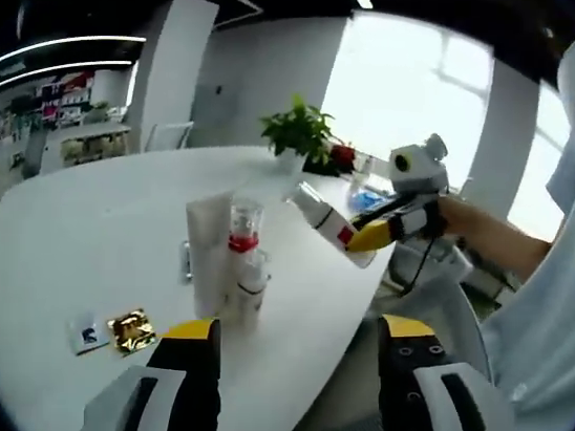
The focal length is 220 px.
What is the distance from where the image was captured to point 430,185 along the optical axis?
0.233 metres

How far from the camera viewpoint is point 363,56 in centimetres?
186.9

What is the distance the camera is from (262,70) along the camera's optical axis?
93.81 inches

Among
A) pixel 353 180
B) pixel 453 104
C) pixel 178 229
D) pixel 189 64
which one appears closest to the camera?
pixel 178 229

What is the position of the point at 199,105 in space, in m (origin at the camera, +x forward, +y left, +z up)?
(2.878, 1.320, 1.670)

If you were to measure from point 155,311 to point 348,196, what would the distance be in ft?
2.872

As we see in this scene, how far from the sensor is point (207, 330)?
9.1 centimetres

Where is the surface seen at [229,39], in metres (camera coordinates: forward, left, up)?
(2.422, 0.862, 2.596)

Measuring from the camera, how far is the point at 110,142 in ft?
8.499

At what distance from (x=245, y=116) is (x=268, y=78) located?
0.591 metres

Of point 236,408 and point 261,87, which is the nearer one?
point 236,408

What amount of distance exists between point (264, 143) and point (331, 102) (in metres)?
0.943

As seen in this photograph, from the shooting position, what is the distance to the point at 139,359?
182mm

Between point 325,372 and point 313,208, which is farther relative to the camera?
point 325,372

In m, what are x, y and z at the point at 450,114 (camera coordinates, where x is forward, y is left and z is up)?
(1.627, -1.631, 1.043)

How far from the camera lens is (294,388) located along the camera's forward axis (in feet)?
0.681

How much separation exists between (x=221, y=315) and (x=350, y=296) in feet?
0.786

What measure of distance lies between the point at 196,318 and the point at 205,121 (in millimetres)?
3247

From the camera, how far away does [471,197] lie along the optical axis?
5.593 ft

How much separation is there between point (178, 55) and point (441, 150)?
280.6 centimetres

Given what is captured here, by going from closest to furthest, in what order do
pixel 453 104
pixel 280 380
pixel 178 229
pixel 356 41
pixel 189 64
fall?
pixel 280 380
pixel 178 229
pixel 453 104
pixel 356 41
pixel 189 64

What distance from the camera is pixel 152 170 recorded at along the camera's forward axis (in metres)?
0.740

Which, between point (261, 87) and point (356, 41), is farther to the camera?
point (261, 87)
